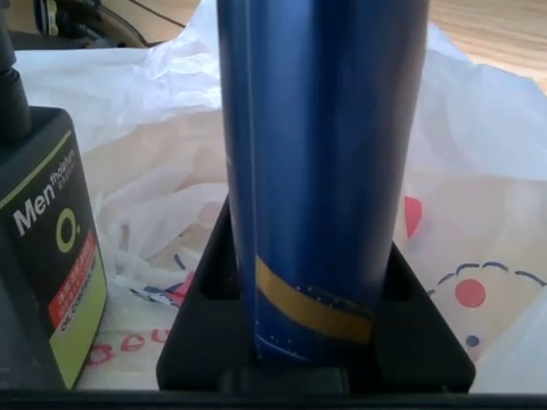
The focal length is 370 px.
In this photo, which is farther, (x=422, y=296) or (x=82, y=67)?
(x=82, y=67)

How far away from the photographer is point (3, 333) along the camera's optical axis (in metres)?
0.11

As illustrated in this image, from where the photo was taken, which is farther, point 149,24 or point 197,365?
point 149,24

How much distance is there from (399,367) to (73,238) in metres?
0.12

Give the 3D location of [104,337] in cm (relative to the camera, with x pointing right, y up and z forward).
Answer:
(-7.9, -6.2, 16.9)

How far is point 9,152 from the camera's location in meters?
0.10

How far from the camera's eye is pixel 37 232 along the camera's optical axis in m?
0.11

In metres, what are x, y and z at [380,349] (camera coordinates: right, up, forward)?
(0.020, -0.027, 0.070)

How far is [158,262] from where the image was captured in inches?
8.36

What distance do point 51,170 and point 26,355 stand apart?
60 millimetres

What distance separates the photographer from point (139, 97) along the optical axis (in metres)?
0.21

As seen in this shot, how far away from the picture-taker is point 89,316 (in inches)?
6.08

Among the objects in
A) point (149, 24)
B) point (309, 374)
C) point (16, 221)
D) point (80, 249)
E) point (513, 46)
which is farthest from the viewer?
point (149, 24)

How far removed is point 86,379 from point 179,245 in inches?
3.54

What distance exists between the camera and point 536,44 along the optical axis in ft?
1.08

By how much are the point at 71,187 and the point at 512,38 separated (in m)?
0.38

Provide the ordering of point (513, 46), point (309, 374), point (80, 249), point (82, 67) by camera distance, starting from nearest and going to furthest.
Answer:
point (309, 374) → point (80, 249) → point (82, 67) → point (513, 46)

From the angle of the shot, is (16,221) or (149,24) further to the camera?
(149,24)

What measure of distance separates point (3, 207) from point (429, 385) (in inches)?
4.28

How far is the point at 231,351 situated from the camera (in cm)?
6.8

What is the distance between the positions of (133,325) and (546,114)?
0.20 metres

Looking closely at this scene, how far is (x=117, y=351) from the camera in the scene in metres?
0.17

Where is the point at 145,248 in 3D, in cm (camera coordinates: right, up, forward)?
(-7.7, -2.7, 21.9)
